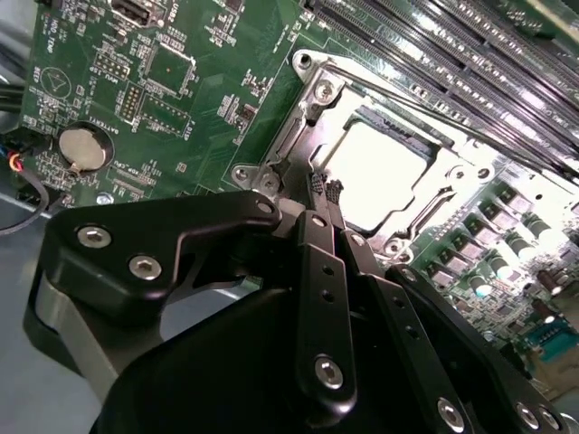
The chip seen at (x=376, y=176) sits 16cm from the camera.
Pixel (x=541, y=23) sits 11cm from the camera.
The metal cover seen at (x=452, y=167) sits 16cm from the camera.
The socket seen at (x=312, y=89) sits 14cm from the camera.
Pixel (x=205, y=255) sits 10cm from the camera.
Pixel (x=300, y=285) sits 8cm from the camera.
